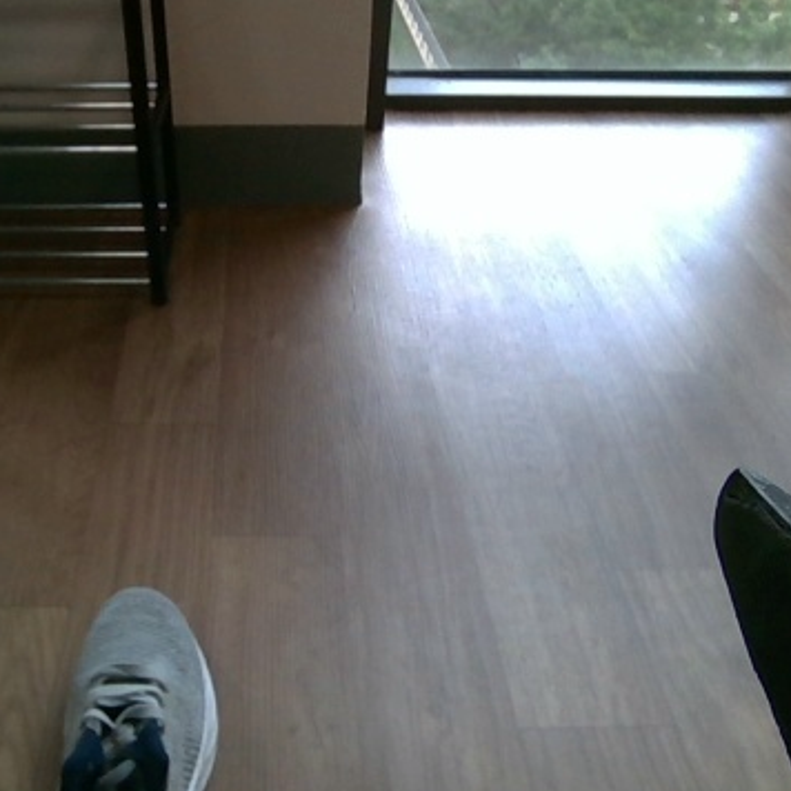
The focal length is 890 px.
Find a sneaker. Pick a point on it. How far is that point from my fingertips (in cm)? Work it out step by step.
Where the fingertips would meet: pixel (347, 491), depth ≈ 10.0 cm
Sneaker: pixel (138, 716), depth ≈ 55.9 cm
Ahead = object depth − fingertip depth = 55.9 − 10.0 = 45.9 cm
Right of the fingertips ≈ -9.6 cm
Down from the fingertips ≈ 24.7 cm
Straight-line distance = √(ahead² + right² + down²) = √(45.9² + (-9.6)² + 24.7²) = 53.0 cm
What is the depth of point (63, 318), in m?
1.003
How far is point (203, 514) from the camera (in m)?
0.757
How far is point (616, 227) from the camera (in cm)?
120.5
